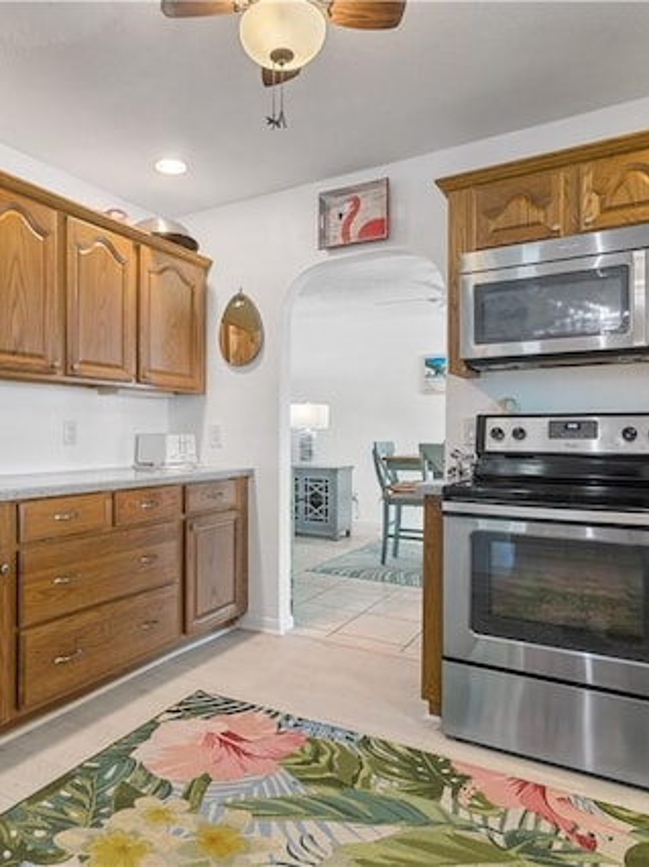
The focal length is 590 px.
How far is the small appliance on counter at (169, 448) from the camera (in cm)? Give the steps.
Opposite edges: (133, 451), (198, 451)
Actual span ≈ 37.1 cm
Apparent span = 198 − 133 = 65 px
Depth = focal length × actual span / apparent span = 590 × 37.1 / 65 = 336.8 cm
